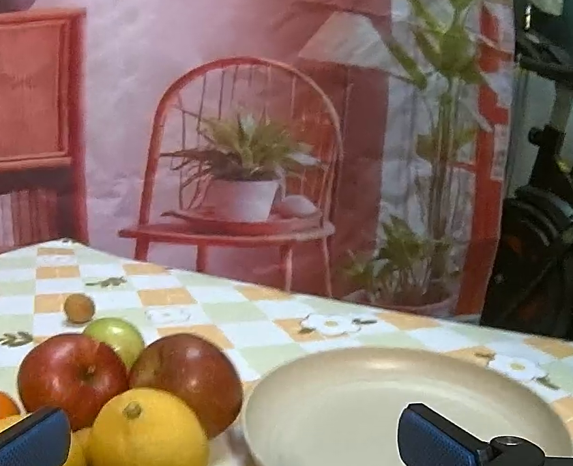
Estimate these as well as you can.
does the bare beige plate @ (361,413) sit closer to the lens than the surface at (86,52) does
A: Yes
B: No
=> A
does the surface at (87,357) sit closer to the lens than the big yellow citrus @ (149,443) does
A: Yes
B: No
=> B
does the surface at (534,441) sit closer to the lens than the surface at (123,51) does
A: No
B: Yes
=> B
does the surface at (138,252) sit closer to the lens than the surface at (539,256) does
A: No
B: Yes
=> B
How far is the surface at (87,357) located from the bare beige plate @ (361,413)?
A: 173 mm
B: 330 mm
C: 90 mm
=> A
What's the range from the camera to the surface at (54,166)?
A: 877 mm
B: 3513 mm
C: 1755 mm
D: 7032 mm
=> A
